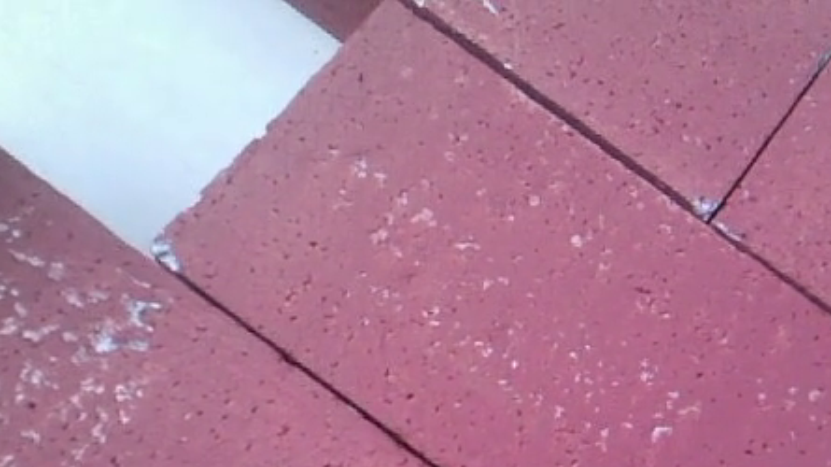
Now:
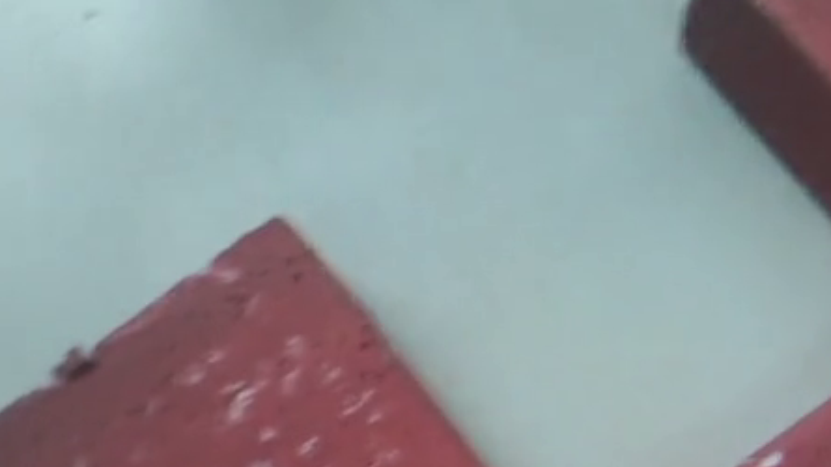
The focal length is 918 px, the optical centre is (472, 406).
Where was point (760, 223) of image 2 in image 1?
[251, 29]
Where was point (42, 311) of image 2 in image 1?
out of view
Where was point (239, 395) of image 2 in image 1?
out of view
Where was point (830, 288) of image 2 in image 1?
[311, 64]
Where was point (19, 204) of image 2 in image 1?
out of view
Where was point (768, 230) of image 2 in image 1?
[258, 33]
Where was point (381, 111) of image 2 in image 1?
out of view
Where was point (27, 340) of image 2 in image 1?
out of view
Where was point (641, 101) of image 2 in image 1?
out of view
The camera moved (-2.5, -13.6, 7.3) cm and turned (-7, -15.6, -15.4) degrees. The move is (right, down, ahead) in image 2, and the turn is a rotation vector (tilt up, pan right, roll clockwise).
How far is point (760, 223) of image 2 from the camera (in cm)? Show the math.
Match in image 1: (251, 29)
Lens distortion: small
Corrected for the turn = (251, 29) rotated by (7, 15.6, 15.4) degrees = (625, -117)
Shift in y = -117 - 223 = -340 px
Pixels from centre = -117 - 406 = -523 px
Depth = (focal length · move down - pixels from centre · move ahead) / shift = (918 · (-13.6) - (-523) · 7.3) / (-340) = (-12484.8 - (-3817.9)) / (-340) = -8666.9 / (-340) = 25.5 cm
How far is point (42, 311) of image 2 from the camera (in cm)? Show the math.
Match in image 1: out of view, so can't triangulate
Depth ≈ 27.3 cm
